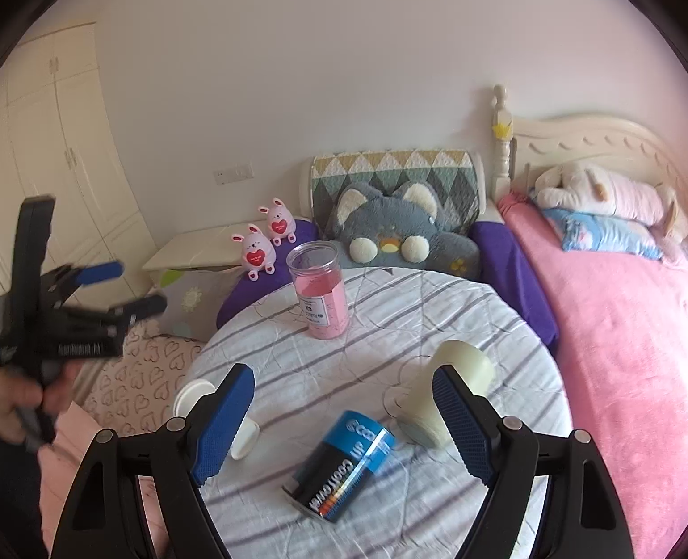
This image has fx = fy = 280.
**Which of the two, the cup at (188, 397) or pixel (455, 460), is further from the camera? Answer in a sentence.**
Of the cup at (188, 397) and pixel (455, 460), the one with the larger depth is the cup at (188, 397).

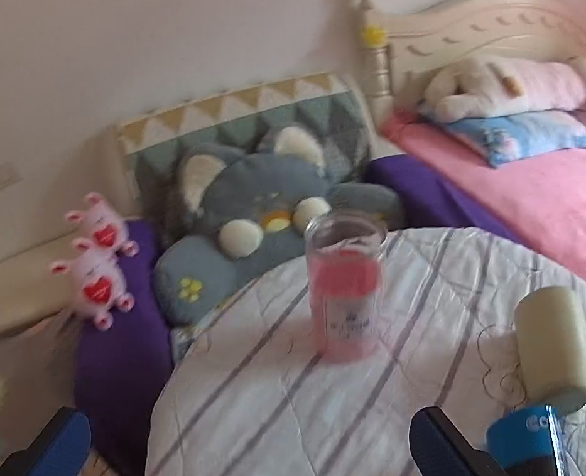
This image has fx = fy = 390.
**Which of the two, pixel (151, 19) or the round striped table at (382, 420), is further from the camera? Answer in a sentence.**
Of pixel (151, 19) and the round striped table at (382, 420), the one with the larger depth is pixel (151, 19).

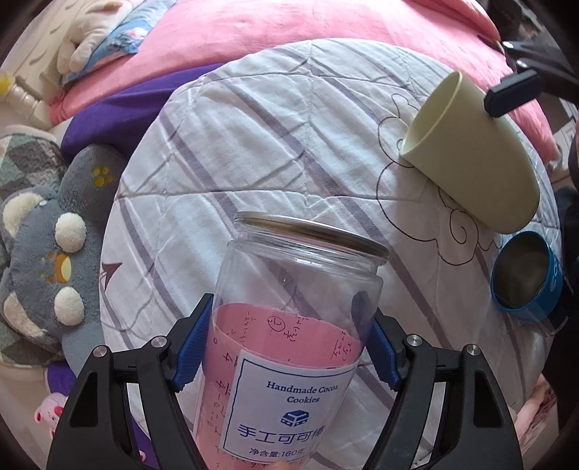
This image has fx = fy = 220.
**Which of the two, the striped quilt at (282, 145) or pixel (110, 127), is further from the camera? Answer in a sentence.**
Of the striped quilt at (282, 145) and pixel (110, 127), the one with the larger depth is pixel (110, 127).

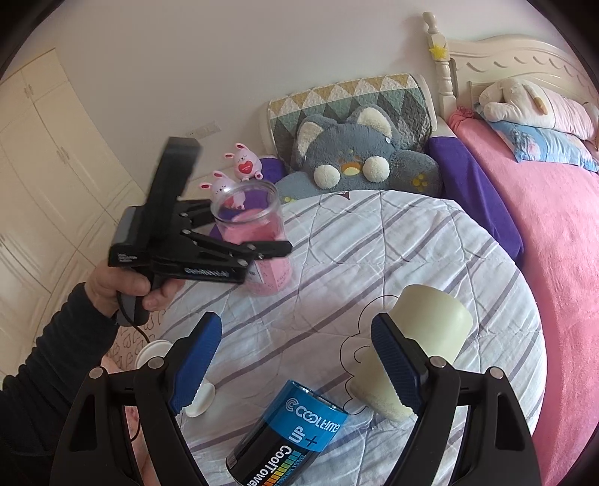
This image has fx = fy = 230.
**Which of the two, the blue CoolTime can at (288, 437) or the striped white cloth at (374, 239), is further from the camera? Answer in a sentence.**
Of the blue CoolTime can at (288, 437) and the striped white cloth at (374, 239), the one with the larger depth is the striped white cloth.

